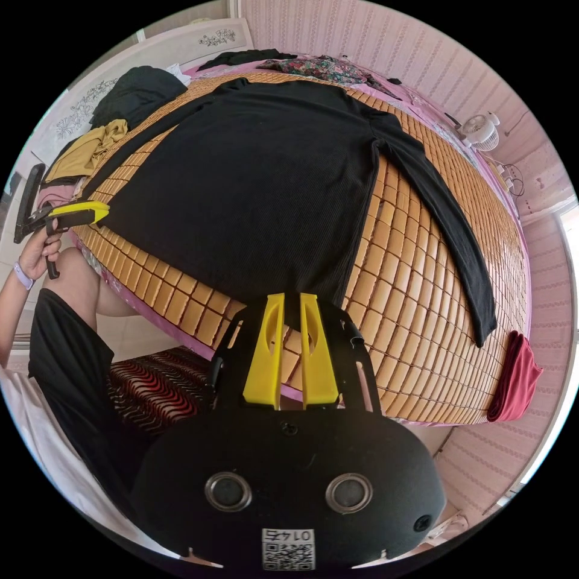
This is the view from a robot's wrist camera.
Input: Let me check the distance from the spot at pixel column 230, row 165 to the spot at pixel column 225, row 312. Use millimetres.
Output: 192
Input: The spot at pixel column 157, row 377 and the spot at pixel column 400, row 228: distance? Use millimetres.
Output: 515
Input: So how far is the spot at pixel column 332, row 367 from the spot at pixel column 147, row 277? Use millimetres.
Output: 224
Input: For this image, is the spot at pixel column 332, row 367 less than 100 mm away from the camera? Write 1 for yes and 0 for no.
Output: 1
